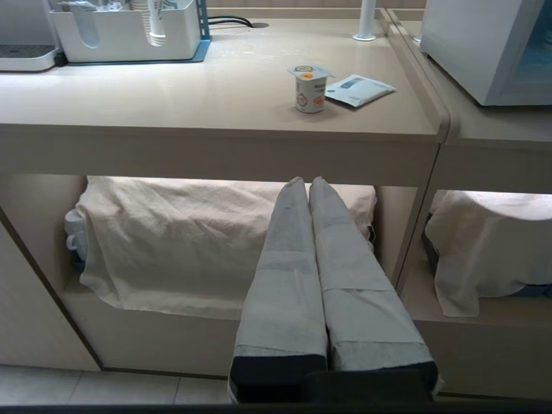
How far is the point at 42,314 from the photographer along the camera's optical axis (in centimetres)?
96.5

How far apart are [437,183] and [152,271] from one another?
2.274ft

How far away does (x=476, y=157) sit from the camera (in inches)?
22.67

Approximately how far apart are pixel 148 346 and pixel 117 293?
0.220m

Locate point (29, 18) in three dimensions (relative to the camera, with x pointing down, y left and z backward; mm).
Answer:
(-405, 530, -799)

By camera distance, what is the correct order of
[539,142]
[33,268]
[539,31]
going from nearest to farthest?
[539,142], [539,31], [33,268]

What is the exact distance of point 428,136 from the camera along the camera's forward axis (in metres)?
0.558

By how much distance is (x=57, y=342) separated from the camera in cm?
105.6

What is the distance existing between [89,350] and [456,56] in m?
1.187

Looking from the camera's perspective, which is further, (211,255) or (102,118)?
(211,255)

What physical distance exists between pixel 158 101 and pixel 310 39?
467 mm

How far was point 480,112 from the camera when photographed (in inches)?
23.94

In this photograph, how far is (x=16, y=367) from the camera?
1205 mm

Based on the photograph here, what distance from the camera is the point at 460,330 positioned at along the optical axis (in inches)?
35.00

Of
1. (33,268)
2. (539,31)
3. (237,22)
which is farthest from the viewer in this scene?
(237,22)

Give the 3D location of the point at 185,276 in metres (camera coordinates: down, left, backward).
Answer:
(0.173, 0.227, -0.930)

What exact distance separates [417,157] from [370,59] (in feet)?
1.070

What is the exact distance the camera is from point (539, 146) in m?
0.551

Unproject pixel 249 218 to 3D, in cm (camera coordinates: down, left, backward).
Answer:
(2.8, 6.2, -88.5)

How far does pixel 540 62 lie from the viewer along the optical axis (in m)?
0.629

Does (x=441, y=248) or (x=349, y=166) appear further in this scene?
(x=441, y=248)

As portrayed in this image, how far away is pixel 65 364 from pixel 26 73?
86.7 cm

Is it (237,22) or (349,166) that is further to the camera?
(237,22)
